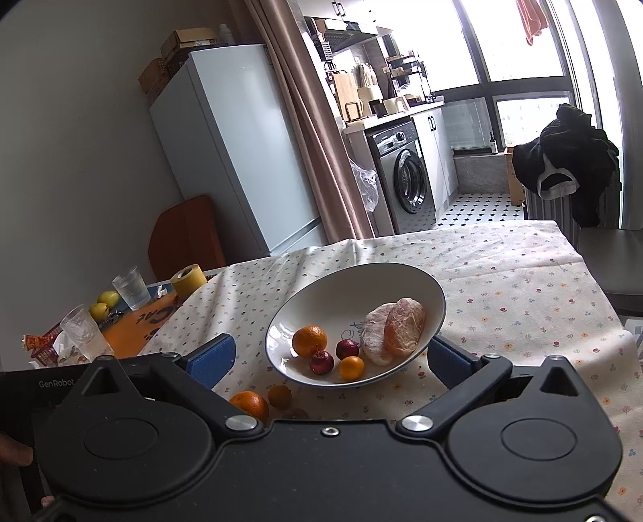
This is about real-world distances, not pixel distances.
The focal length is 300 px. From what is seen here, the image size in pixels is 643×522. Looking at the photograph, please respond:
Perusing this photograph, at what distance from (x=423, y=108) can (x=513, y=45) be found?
3.539 feet

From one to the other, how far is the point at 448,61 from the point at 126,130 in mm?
2597

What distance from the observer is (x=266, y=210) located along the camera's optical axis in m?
1.14

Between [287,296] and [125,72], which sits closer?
[287,296]

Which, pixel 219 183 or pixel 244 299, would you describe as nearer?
pixel 244 299

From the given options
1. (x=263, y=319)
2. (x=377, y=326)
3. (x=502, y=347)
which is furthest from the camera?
(x=263, y=319)

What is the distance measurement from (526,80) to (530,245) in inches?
95.48

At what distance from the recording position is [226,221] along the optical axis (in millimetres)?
1206

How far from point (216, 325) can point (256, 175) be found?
78.4 cm

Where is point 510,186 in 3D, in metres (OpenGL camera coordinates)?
(1.442, 0.628, -2.021)

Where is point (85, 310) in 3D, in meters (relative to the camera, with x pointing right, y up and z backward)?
(-0.492, -0.092, -0.451)

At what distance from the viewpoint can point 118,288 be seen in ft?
2.16

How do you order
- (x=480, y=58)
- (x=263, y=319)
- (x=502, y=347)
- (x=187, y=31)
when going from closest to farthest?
(x=502, y=347) → (x=263, y=319) → (x=187, y=31) → (x=480, y=58)

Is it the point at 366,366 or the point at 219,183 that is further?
the point at 219,183

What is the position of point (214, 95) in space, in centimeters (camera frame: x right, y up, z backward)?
(-42.2, 62.2, -91.5)

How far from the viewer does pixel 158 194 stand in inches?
50.42

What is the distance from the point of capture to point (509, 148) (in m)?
2.00

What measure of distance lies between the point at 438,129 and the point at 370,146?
3.512ft

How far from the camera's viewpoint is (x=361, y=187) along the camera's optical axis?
1555mm

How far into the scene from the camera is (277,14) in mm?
983

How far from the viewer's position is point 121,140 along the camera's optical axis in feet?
3.58

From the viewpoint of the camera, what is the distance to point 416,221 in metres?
1.99

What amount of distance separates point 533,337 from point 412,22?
3012 millimetres
